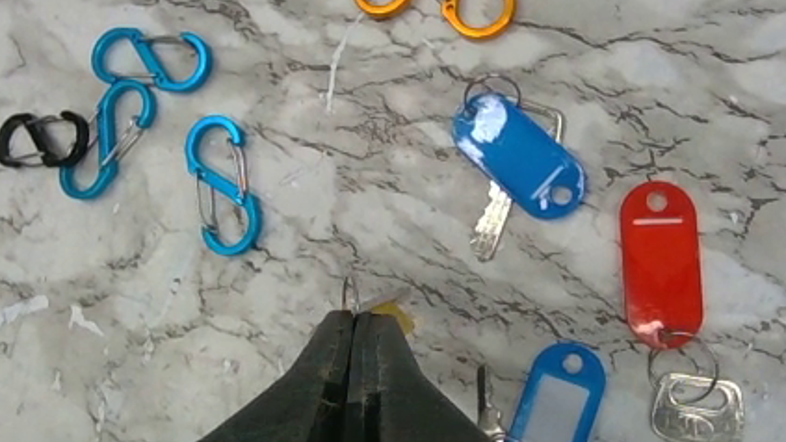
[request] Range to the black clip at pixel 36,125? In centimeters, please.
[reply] 29.0 cm
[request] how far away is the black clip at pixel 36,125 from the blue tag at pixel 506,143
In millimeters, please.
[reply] 188 mm
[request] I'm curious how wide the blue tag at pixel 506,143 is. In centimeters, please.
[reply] 2.2 cm
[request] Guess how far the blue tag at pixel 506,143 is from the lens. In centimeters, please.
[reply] 22.8 cm
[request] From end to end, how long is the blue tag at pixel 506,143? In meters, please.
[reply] 0.047 m
